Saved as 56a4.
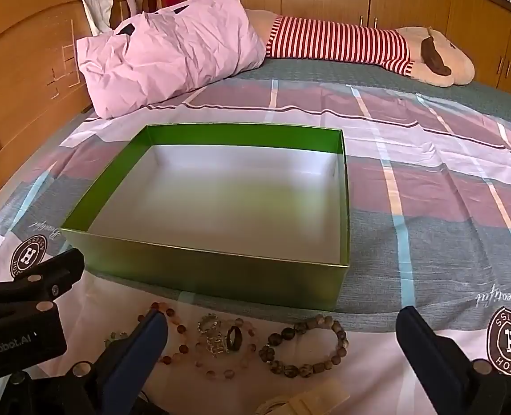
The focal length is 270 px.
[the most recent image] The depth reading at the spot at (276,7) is 99.2 centimetres.
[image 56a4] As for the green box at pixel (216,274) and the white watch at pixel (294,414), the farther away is the green box.
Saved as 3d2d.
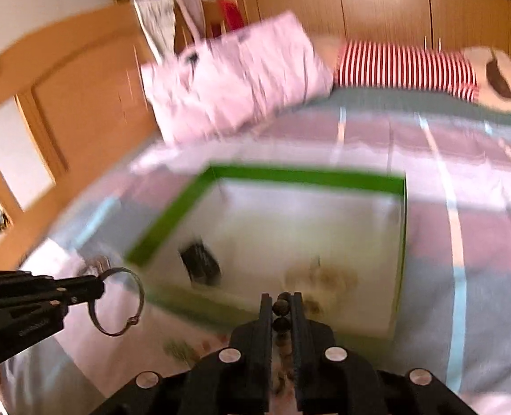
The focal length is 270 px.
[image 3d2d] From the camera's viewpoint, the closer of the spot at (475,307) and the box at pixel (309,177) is the spot at (475,307).
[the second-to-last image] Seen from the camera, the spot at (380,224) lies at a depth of 30.3 centimetres.
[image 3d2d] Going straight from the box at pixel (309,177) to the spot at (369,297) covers 17.0 centimetres.
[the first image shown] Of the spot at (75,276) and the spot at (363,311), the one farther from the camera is the spot at (363,311).
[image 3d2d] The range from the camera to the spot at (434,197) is 35.2 centimetres.
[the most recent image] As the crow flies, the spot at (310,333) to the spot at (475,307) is 24.6 centimetres.
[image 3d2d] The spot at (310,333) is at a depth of 8.8 centimetres.
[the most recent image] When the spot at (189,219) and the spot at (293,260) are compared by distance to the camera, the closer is the spot at (293,260).
